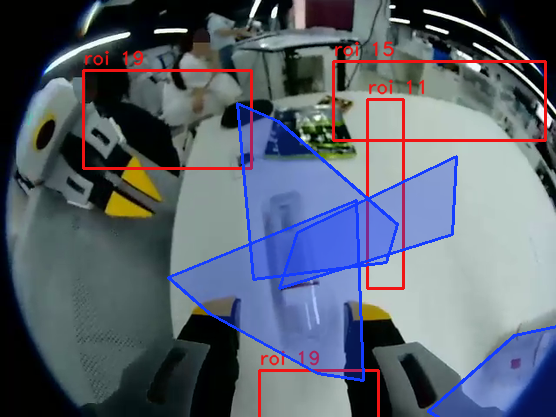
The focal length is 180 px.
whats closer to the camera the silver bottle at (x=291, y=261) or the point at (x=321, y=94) the silver bottle at (x=291, y=261)
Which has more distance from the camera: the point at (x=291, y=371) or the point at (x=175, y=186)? the point at (x=175, y=186)
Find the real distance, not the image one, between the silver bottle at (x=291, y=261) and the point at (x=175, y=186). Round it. about 22 centimeters
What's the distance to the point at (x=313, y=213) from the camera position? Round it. about 18 centimeters
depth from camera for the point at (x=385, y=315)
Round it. about 8 centimeters
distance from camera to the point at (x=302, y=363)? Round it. about 11 centimeters
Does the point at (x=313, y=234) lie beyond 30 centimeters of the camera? no
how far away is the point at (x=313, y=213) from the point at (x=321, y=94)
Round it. about 31 centimeters
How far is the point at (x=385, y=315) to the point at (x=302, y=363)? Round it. about 8 centimeters
